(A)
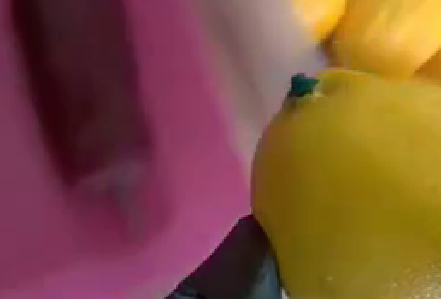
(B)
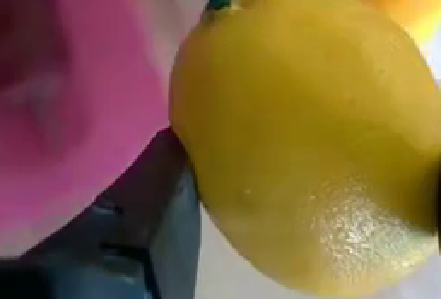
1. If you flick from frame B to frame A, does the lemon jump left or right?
right
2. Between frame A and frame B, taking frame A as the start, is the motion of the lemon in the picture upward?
yes
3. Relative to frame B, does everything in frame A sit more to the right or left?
right
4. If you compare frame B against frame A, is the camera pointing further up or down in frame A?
up
